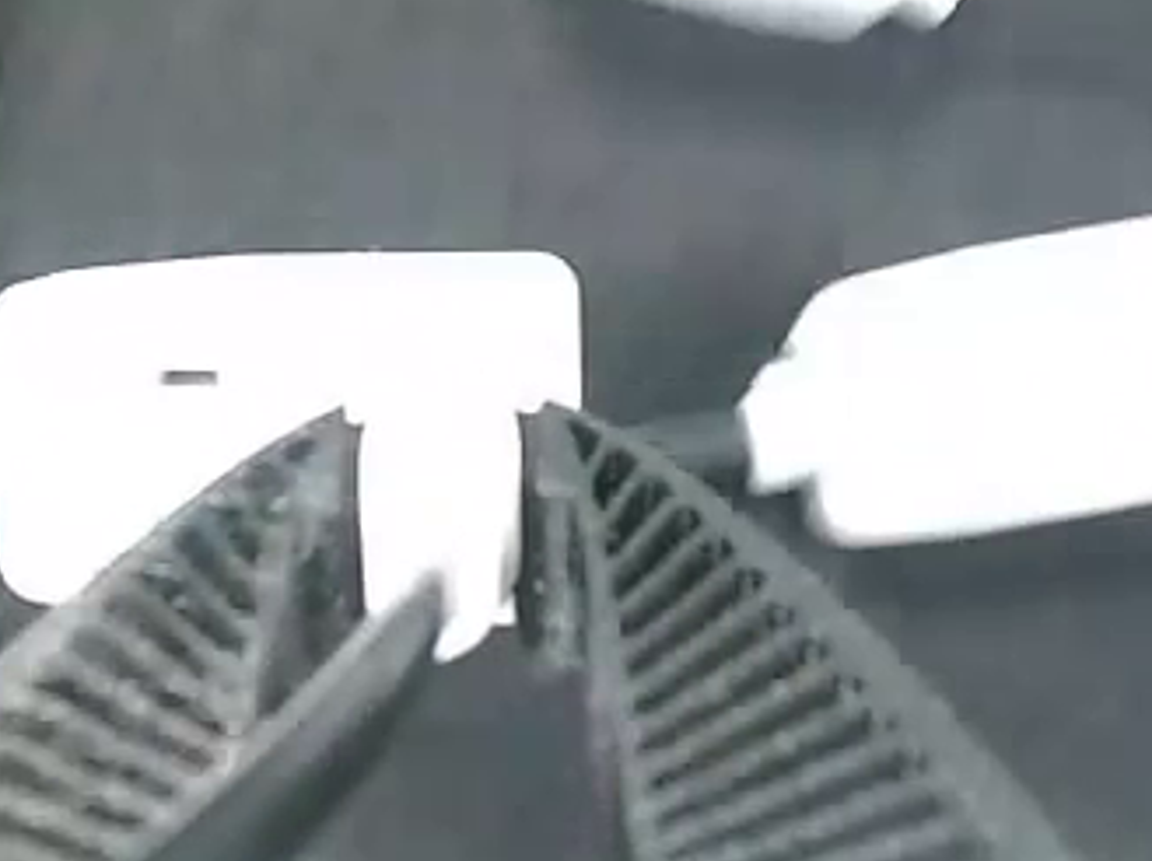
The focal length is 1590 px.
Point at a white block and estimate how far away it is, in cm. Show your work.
Location: (1020, 372)
Edge pixels: (971, 246), (1021, 525)
Apparent size = √((1021 - 971)² + (525 - 246)²) = 283 px
True size ≈ 3.4 cm
Distance = focal length × true size / apparent size = 1590 × 3.4 / 283 = 19.1 cm
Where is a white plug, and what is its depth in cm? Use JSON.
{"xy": [218, 390], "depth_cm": 13.6}
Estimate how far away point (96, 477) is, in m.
0.136
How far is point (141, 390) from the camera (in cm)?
13.6
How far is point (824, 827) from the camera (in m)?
0.086
